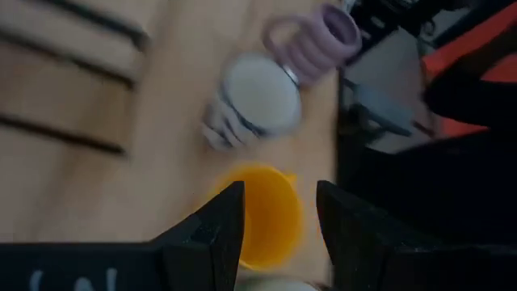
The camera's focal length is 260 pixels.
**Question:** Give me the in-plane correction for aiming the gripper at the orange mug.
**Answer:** left: 0.004 m and down: 0.099 m

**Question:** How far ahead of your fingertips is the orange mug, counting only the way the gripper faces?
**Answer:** 0.132 m

